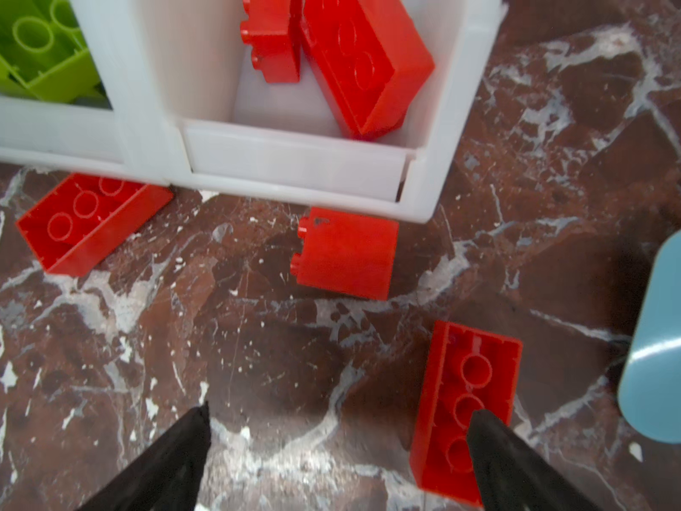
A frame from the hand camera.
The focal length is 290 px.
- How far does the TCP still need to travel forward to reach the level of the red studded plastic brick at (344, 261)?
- Roughly 4.5 cm ahead of the tips.
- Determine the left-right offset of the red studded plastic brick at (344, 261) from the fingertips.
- Roughly 0.5 cm right for the red studded plastic brick at (344, 261).
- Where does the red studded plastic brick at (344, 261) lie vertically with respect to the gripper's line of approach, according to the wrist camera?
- Move 3.2 cm up.
